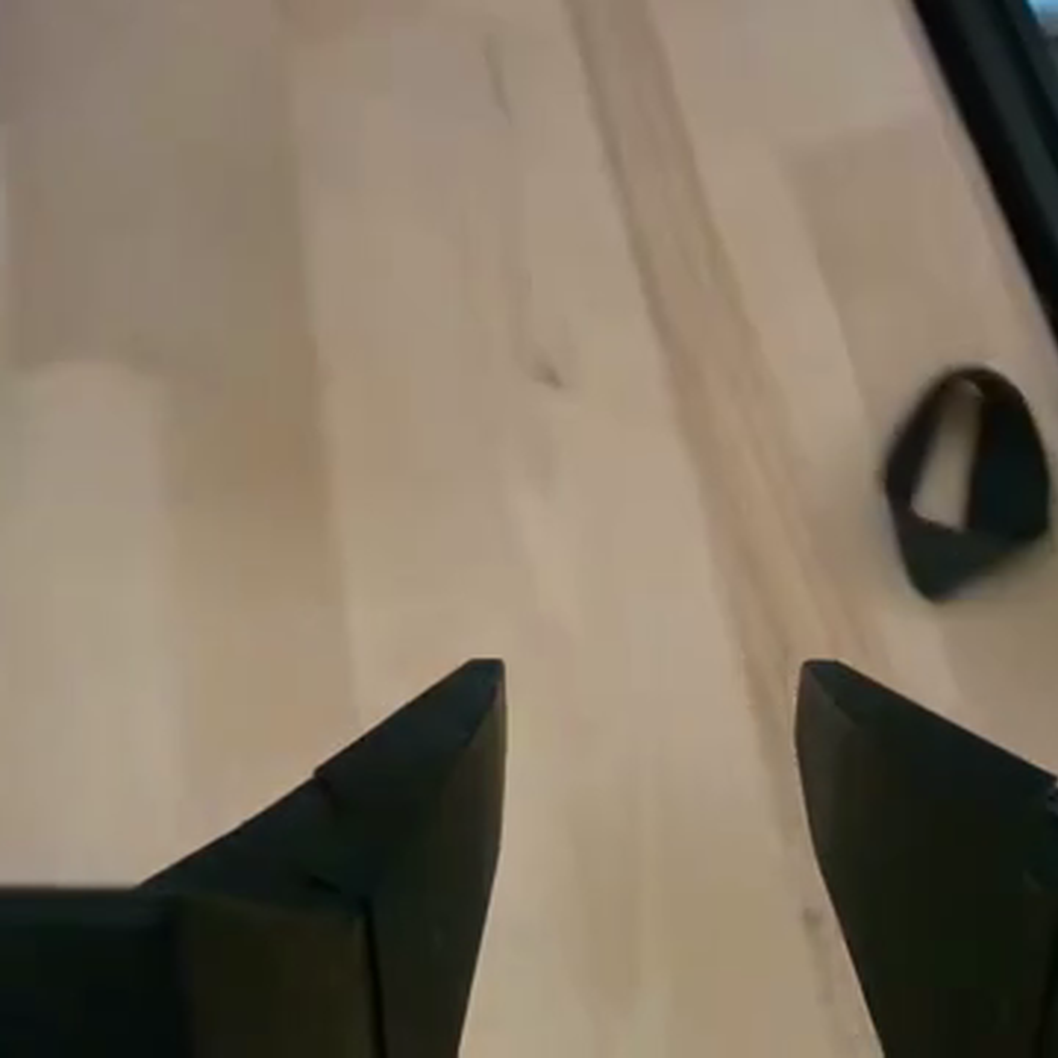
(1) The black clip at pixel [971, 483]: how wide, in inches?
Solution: 1.4 in
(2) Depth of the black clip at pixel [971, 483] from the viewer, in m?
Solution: 0.226 m
